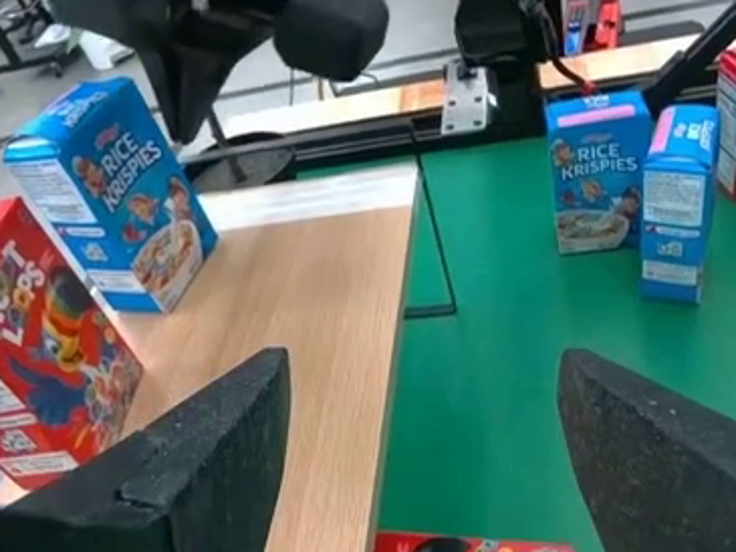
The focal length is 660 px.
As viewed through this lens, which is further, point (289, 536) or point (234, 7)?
point (234, 7)

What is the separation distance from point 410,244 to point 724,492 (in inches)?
12.76

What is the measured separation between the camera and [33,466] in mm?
296

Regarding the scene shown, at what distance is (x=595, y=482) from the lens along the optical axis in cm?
9.3

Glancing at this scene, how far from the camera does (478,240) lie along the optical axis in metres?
0.60

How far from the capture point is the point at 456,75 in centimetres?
79.9

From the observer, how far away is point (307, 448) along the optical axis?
0.29 metres

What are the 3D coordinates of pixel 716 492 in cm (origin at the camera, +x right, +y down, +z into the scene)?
(3.5, 2.2, 6.6)

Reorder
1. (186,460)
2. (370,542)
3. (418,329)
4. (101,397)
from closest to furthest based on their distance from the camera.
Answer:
(186,460)
(370,542)
(101,397)
(418,329)

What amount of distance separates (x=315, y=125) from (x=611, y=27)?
4.764ft

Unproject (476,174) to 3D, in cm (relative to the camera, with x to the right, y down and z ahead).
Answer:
(11.2, -10.5, 67.4)

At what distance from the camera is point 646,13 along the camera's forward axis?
8.043 ft

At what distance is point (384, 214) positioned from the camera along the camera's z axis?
16.17 inches

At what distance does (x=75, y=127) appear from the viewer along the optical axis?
0.33m

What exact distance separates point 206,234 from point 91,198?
0.10 m

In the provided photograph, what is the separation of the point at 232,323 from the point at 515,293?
25.7 centimetres

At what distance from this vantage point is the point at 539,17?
24.44 inches

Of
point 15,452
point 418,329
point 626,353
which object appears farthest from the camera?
point 418,329

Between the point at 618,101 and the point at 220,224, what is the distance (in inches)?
11.84

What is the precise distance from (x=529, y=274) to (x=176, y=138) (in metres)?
0.32

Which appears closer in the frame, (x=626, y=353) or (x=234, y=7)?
(x=234, y=7)

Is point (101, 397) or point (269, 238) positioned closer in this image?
point (101, 397)

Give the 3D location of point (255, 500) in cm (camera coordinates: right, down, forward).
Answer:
(-1.5, 2.9, 8.6)
